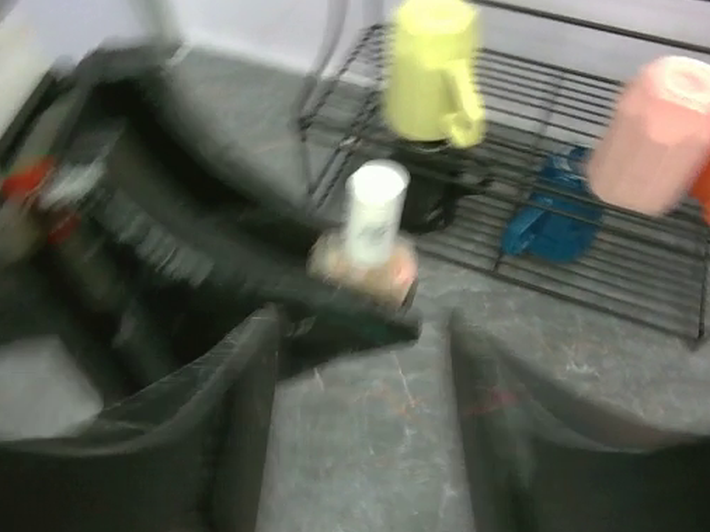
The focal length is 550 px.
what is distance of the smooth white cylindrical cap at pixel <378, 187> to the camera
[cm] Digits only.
16
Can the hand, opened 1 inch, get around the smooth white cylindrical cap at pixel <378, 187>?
yes
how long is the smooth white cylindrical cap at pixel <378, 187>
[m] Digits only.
0.03
